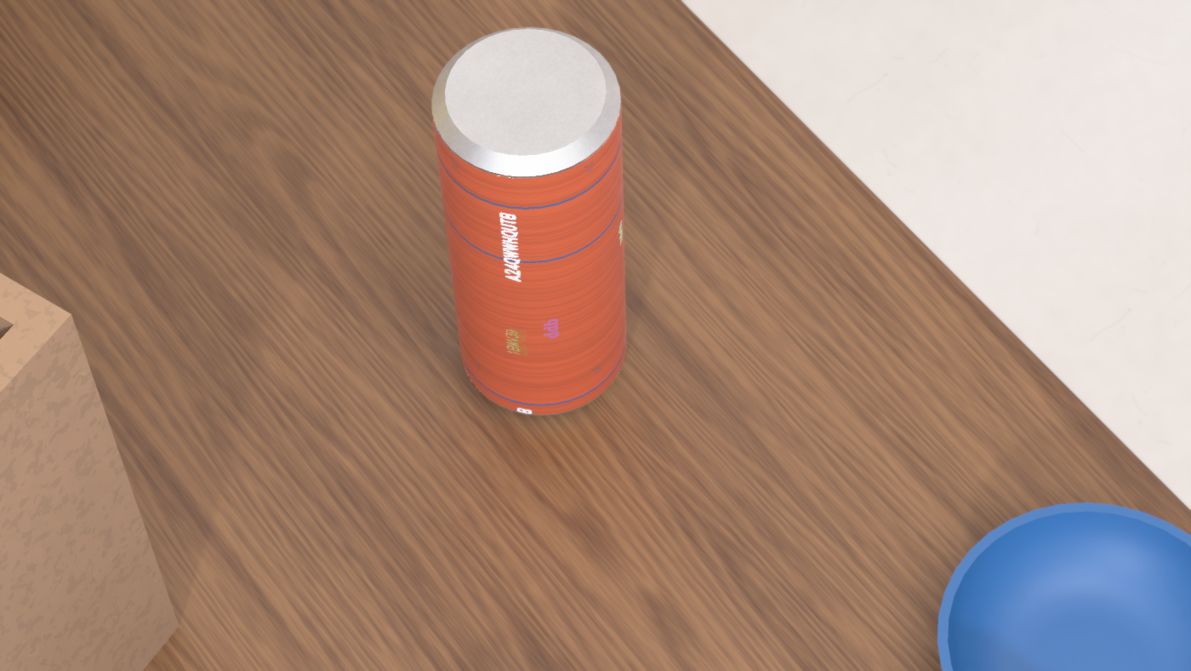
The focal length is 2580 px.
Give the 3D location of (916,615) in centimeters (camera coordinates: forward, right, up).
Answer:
(77.7, 9.7, -8.4)

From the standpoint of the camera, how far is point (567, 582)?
78.6 centimetres

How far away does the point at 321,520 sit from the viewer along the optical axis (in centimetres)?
80.0

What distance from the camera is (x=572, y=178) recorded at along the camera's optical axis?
715 millimetres

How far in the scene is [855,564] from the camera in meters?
0.787

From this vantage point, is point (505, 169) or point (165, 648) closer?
point (505, 169)

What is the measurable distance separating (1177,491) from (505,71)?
1.193 m

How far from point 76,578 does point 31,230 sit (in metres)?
0.192

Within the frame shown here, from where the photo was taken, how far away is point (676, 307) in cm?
84.0

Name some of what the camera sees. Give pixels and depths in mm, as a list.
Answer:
- can (534, 216): 724 mm

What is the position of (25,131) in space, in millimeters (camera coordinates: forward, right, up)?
(886, -196, 70)

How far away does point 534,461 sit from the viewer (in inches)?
31.88

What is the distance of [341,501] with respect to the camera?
80.3 cm

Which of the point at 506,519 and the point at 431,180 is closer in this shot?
the point at 506,519

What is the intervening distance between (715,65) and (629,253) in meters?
0.084

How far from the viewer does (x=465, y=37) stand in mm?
904

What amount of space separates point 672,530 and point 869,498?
0.203 feet

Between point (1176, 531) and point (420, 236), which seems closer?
point (1176, 531)
